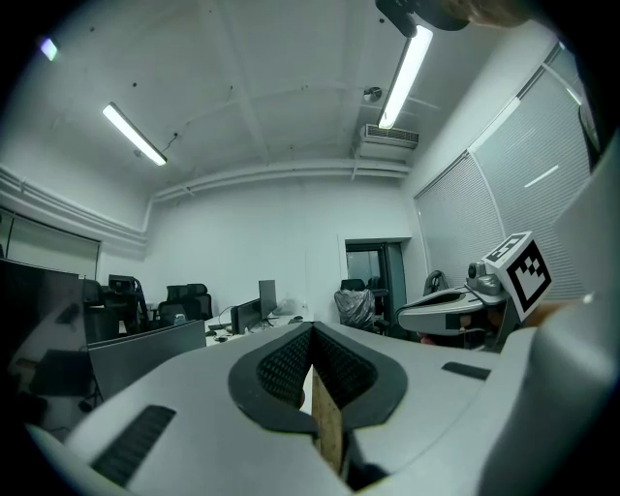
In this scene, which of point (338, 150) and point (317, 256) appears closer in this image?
point (317, 256)

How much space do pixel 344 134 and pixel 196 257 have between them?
3.388m

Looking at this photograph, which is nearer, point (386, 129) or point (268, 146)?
point (386, 129)

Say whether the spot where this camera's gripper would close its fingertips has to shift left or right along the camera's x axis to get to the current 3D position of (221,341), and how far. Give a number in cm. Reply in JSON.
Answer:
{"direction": "left", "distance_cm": 65.1}

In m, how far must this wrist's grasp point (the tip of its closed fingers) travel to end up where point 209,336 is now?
1.392

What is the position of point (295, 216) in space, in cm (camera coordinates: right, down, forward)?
(-23.5, -53.4, 233.5)

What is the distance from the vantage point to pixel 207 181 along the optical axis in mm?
2038

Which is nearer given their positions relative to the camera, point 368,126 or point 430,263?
point 368,126

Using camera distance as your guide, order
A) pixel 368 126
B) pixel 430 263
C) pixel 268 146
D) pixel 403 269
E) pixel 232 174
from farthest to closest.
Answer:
1. pixel 403 269
2. pixel 268 146
3. pixel 232 174
4. pixel 430 263
5. pixel 368 126

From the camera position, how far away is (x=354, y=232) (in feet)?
7.384

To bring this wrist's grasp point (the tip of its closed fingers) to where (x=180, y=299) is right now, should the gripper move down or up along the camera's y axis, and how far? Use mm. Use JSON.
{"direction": "down", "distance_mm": 470}

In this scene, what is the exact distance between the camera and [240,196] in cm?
245.3

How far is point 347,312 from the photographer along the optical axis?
1779 millimetres

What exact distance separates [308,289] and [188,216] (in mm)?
2757

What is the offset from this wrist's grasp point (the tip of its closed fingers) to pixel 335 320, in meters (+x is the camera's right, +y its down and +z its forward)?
(0.358, 0.978, 1.864)

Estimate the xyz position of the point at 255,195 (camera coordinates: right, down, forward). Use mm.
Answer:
(-992, -975, 2446)

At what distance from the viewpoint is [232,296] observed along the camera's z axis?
2.106 metres

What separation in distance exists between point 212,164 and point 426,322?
352.0 cm

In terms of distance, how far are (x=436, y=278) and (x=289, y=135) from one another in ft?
9.930

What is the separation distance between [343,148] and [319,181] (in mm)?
815

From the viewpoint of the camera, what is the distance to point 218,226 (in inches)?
92.34

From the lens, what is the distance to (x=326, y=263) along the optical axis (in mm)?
2159

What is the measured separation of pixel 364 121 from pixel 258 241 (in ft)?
8.618

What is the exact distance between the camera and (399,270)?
242.4 centimetres

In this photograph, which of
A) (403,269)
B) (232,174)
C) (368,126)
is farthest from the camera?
(403,269)

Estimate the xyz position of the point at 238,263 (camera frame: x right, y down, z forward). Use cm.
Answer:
(-115.5, 22.4, 221.0)

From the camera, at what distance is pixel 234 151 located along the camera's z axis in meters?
2.185
